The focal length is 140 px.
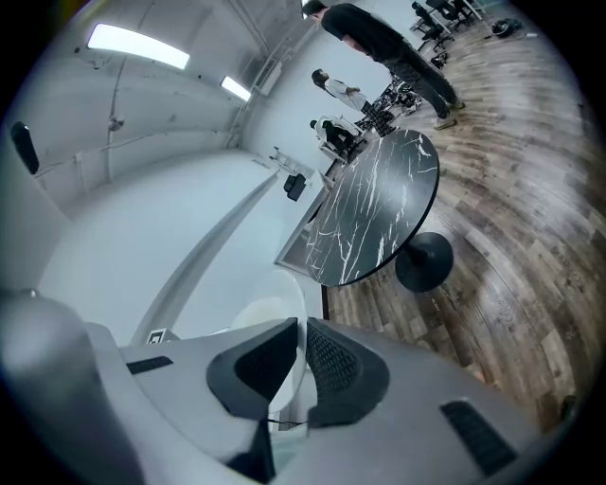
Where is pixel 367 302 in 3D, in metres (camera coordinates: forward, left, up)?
(1.116, -0.546, -0.499)

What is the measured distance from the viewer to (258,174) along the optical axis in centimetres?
297.7

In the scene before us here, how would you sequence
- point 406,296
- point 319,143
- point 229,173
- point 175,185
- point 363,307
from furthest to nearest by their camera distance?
1. point 319,143
2. point 229,173
3. point 175,185
4. point 363,307
5. point 406,296

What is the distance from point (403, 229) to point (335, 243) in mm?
309

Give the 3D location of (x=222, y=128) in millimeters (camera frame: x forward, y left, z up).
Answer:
(2716, 2024, 2905)

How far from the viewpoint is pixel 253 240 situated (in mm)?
1735

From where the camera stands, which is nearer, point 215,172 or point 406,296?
point 406,296

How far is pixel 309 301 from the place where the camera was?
4.969ft

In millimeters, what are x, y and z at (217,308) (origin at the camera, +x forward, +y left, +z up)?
(993, 695, -515)

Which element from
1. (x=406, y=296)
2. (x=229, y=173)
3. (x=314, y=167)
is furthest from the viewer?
(x=314, y=167)

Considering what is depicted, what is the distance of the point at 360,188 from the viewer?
59.7cm

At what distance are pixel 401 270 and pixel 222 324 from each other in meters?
1.43

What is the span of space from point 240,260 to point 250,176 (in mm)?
2083

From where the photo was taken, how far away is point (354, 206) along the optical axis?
577mm

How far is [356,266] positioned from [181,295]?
1262 mm

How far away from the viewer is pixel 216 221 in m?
1.47

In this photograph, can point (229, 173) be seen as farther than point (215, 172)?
Yes

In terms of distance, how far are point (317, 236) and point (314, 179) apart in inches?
39.87

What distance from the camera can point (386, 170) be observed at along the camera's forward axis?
18.03 inches

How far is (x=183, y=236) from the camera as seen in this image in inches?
44.43

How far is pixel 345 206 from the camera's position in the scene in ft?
2.16

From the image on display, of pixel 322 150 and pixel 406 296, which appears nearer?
pixel 406 296

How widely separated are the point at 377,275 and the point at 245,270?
1.25 metres
